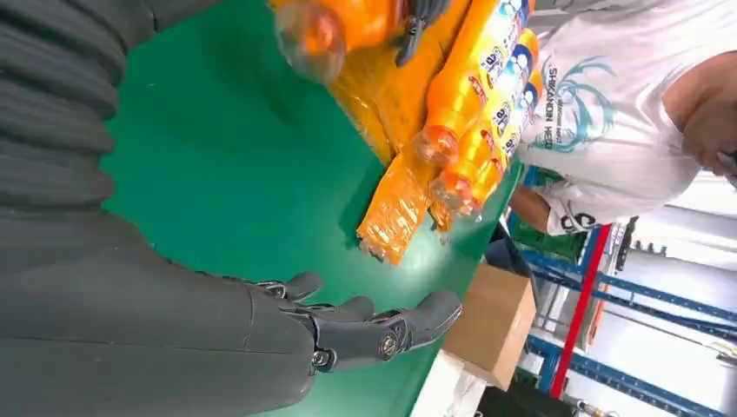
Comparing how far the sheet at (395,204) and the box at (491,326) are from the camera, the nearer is the sheet.
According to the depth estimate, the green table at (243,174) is 13 in from the camera.
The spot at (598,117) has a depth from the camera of 26 in.
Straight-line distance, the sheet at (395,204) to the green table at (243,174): 8 in.
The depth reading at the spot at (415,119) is 19 in.
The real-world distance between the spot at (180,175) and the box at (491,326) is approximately 26 in.
